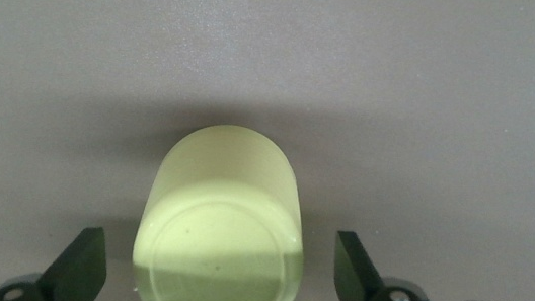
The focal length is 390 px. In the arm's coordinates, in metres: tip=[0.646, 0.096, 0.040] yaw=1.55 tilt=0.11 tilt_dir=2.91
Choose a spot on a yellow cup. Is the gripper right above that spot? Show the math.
Yellow cup: pixel (219, 199)
Spot straight below the gripper: (223, 240)
Offset right in the picture ≈ 0.000 m
Offset up in the picture ≈ 0.027 m
Picture right, in the arm's axes = (cos(yaw), sin(yaw)) = (cos(1.55), sin(1.55)) = (0.021, 1.000)
Picture up, in the arm's axes = (-sin(yaw), cos(yaw)) = (-1.000, 0.021)
Move = offset right · picture right + offset up · picture up = 0.000 · (0.021, 1.000) + 0.027 · (-1.000, 0.021) = (-0.027, 0.001) m
New position = tip + move = (0.646, 0.096) + (-0.027, 0.001) = (0.619, 0.097) m
Distance to move = √((-0.027)² + 0.001²) = 0.027 m
Lined up (within 0.02 m)? 0.027 ≥ 0.02, so no
